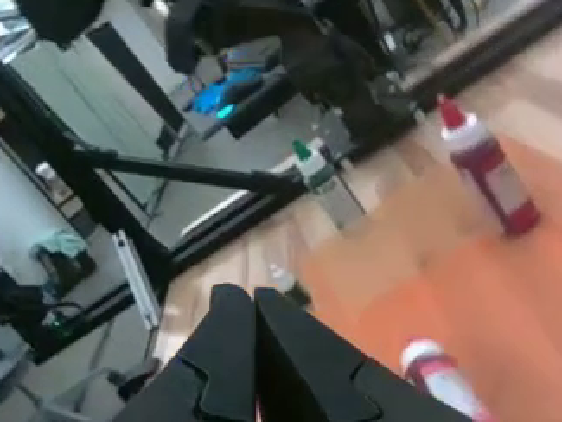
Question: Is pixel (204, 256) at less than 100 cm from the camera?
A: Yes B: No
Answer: A

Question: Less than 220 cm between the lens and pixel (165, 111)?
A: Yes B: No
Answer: B

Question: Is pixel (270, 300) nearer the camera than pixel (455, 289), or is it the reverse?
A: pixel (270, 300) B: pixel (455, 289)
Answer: A

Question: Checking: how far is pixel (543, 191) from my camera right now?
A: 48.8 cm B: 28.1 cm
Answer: A

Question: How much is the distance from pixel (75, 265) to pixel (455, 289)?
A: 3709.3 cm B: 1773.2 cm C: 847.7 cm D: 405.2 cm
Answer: D

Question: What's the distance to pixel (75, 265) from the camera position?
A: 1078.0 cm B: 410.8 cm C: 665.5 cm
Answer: B

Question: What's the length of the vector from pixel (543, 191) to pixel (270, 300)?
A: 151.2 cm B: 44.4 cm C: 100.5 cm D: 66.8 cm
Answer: B

